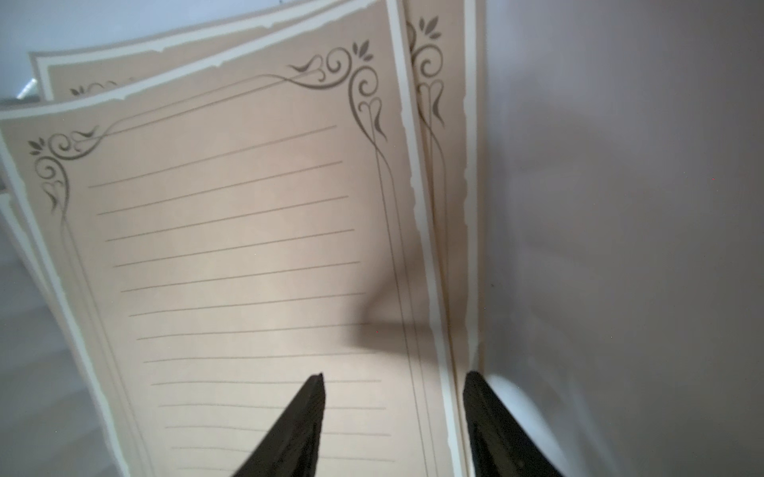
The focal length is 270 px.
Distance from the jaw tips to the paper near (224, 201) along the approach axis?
It's 41 mm.
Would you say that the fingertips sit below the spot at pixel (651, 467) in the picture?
No.
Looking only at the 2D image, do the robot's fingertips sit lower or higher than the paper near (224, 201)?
In the 2D image, the robot's fingertips appear lower than the paper near (224, 201).
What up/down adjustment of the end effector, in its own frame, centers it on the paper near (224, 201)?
Go 51 mm up.
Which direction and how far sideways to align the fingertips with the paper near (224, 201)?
68 mm left, more or less.
